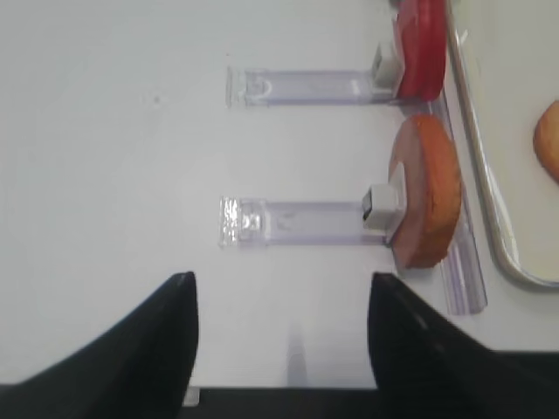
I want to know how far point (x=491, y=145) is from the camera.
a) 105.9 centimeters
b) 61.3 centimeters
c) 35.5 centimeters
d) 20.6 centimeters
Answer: c
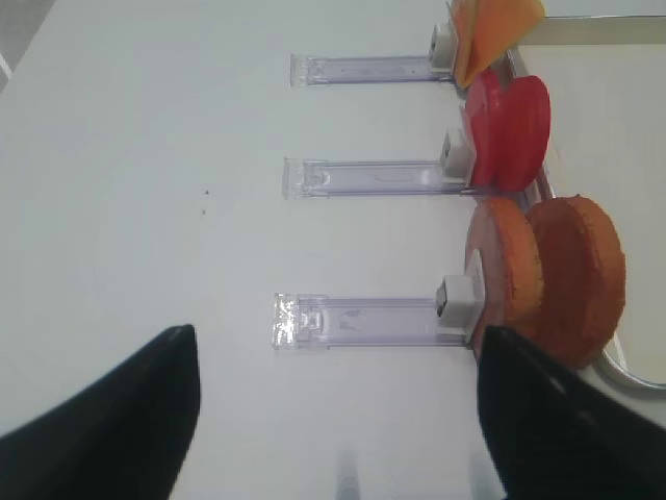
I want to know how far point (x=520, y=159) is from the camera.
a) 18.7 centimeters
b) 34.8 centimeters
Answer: b
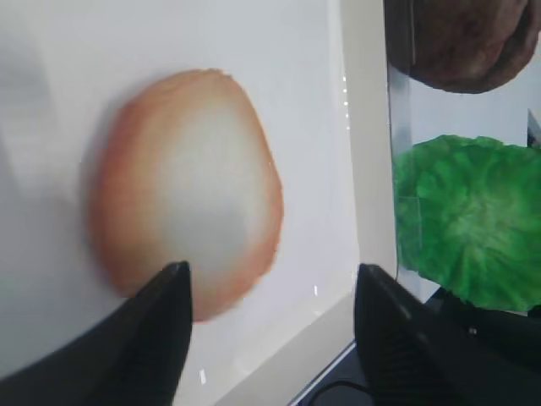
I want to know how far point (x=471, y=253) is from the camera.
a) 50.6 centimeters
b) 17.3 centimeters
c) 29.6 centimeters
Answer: c
